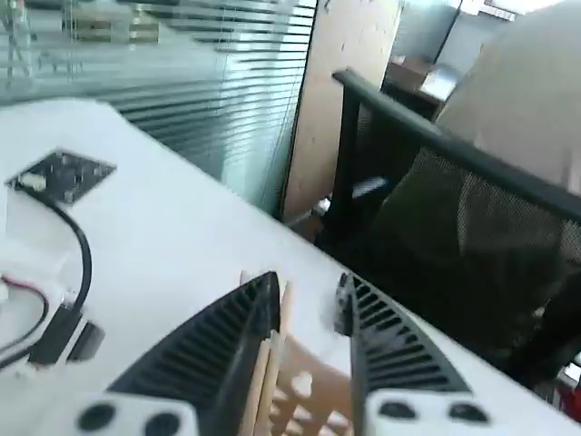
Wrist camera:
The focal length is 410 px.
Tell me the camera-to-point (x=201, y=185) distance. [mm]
approximately 605 mm
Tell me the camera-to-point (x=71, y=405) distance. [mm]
approximately 75 mm
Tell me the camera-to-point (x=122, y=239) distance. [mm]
approximately 484 mm
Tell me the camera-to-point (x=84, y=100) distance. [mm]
approximately 733 mm
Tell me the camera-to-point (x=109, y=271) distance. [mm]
approximately 444 mm
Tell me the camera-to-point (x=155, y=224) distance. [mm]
approximately 517 mm
